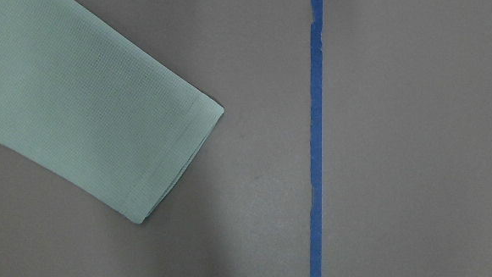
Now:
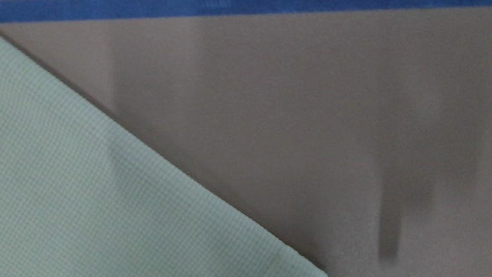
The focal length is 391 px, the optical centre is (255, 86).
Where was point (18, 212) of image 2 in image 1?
[55, 80]
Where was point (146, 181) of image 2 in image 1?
[129, 60]
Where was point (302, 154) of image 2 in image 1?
[209, 45]
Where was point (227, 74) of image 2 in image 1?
[172, 4]
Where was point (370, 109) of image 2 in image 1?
[242, 22]
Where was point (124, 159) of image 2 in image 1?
[117, 48]
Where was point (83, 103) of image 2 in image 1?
[96, 19]
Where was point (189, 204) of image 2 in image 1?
[151, 72]
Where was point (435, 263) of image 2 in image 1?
[275, 99]
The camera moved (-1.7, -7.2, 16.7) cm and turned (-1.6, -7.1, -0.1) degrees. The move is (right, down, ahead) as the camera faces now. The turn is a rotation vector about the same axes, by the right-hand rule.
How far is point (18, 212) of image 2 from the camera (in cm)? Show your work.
In image 1: (55, 80)
Lens distortion: small
Without the rotation = (55, 80) rotated by (1.6, 7.1, 0.1) degrees = (113, 69)
Parallax in y = 69 − 212 = -143 px
Pixels from centre = 69 − 86 = -17 px
Depth = (focal length × move down − pixels from centre × move ahead) / parallax = (391 × (-7.2) − (-17) × 16.7) / (-143) = (-2815.2 − (-283.9)) / (-143) = -2531.3 / (-143) = 17.7 cm
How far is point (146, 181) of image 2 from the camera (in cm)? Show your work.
In image 1: (129, 60)
Lens distortion: small
Without the rotation = (129, 60) rotated by (1.6, 7.1, 0.1) degrees = (181, 50)
Parallax in y = 50 − 181 = -131 px
Pixels from centre = 50 − 86 = -36 px
Depth = (focal length × move down − pixels from centre × move ahead) / parallax = (391 × (-7.2) − (-36) × 16.7) / (-131) = (-2815.2 − (-601.2)) / (-131) = -2214 / (-131) = 16.9 cm
